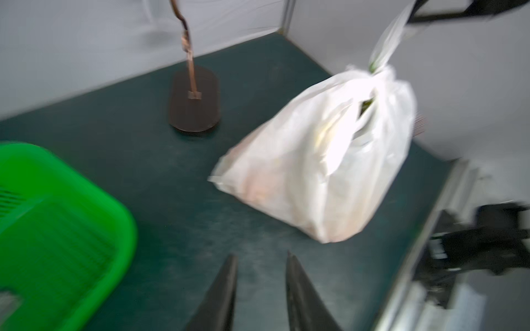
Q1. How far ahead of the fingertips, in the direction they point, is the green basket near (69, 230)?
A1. 6.2 inches

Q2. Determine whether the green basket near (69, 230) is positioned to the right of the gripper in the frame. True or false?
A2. False

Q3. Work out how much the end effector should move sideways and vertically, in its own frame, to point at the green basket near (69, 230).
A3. Left: 12.3 inches and down: 5.6 inches

